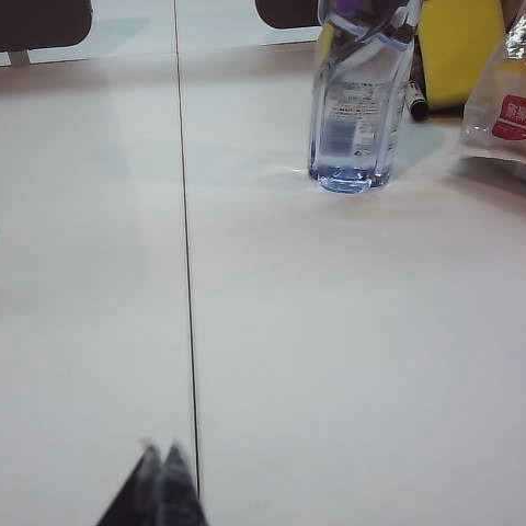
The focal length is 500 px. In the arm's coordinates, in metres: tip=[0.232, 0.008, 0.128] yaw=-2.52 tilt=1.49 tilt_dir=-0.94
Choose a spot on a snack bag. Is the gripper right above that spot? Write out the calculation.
Snack bag: at (510, 106)
Spot straight below the gripper: below the picture
Gap right in the picture: about 0.196 m
Gap up in the picture: about 0.274 m
Picture right, in the arm's axes = (cos(yaw), sin(yaw)) = (cos(-2.52), sin(-2.52)) = (-0.813, -0.582)
Picture up, in the arm's axes = (-sin(yaw), cos(yaw)) = (0.582, -0.813)
Move = gap right * picture right + gap up * picture up = 0.196 * (-0.813, -0.582) + 0.274 * (0.582, -0.813) = (0.000, -0.337) m
Target = tip + move = (0.232, 0.008) + (0.000, -0.337) = (0.232, -0.329) m
Distance to move = sqrt(0.000^2 + (-0.337)^2) = 0.337 m
Lined up (within 0.02 m)? 0.337 >= 0.02, so no
